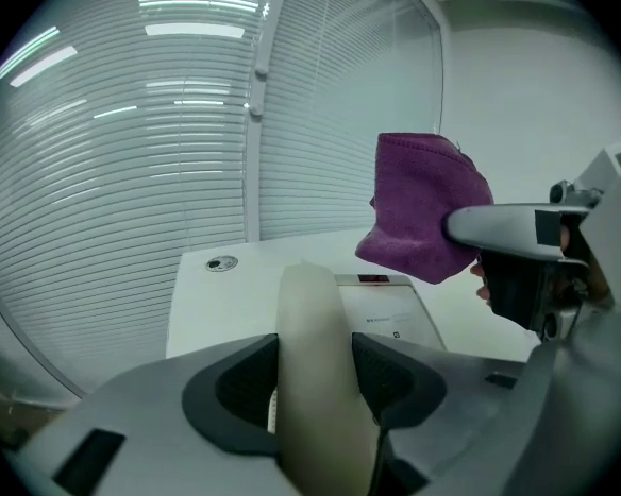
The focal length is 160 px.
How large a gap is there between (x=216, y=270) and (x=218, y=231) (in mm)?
138

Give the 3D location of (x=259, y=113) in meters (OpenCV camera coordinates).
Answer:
(-0.120, -0.315, 0.308)

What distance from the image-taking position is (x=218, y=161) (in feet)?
1.084

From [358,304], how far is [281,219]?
39.0 centimetres

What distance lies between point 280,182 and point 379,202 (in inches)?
15.07

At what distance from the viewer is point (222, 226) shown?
398mm

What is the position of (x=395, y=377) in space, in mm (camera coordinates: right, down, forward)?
(37, 57, 53)

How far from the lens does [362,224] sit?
27.21 inches

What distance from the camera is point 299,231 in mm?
537

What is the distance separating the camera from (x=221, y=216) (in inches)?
15.22

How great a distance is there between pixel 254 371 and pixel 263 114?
19.01 inches

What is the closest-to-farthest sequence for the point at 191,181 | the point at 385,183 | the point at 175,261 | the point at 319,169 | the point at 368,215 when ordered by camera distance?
the point at 385,183
the point at 191,181
the point at 175,261
the point at 319,169
the point at 368,215

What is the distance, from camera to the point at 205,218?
36.6 centimetres

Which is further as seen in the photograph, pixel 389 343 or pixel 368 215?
pixel 368 215

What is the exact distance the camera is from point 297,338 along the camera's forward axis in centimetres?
9.3

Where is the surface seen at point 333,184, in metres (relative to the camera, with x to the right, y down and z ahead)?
(0.076, -0.219, 0.527)

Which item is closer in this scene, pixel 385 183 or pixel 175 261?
pixel 385 183

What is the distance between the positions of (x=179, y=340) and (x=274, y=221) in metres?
0.383

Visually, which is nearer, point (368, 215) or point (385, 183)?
point (385, 183)

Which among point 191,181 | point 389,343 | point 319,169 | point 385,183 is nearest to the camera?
point 389,343

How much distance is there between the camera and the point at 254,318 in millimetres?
205

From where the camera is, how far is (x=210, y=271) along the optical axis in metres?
0.298

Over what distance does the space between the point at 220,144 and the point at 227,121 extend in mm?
57
